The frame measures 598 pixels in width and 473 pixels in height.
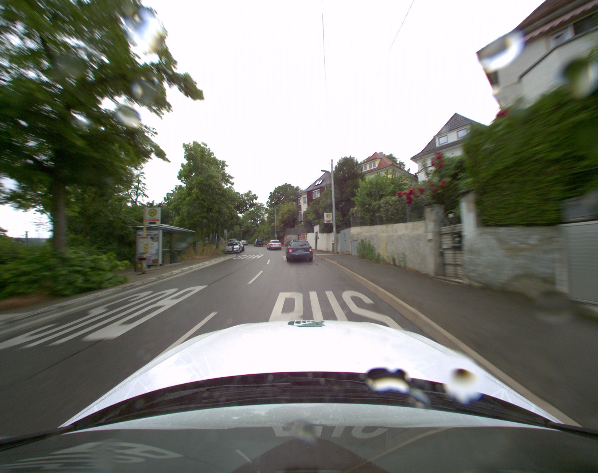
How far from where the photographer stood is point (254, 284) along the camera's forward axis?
24.5ft

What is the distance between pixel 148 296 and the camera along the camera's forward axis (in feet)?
21.6

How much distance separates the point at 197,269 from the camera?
13.3 metres

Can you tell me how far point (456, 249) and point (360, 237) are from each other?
841cm

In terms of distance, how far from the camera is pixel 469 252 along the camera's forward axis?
5.87 metres

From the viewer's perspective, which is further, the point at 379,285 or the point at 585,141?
the point at 379,285

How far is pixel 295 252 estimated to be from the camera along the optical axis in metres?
13.8

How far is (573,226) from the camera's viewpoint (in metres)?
3.64

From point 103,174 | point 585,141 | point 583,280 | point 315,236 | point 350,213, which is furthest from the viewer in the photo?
point 315,236

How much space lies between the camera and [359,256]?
14.9 meters

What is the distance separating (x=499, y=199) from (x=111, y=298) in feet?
36.0

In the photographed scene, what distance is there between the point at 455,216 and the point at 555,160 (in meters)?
2.71

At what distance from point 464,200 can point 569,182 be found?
87.5 inches

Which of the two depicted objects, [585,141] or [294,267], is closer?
[585,141]

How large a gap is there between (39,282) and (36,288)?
1.04 ft

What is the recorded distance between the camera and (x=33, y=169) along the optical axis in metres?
6.63

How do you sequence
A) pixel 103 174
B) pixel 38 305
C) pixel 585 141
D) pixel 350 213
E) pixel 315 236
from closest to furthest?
pixel 585 141
pixel 38 305
pixel 103 174
pixel 350 213
pixel 315 236

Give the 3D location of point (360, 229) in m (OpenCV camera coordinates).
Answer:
(3.90, -0.38, 15.10)

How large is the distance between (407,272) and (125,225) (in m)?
21.3

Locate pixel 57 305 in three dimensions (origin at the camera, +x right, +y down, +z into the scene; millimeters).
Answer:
(-6062, 1719, 5511)

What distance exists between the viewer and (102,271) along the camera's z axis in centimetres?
776

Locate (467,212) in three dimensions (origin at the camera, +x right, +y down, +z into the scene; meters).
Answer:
(4.44, -0.61, 6.04)

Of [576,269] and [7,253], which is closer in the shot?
[576,269]
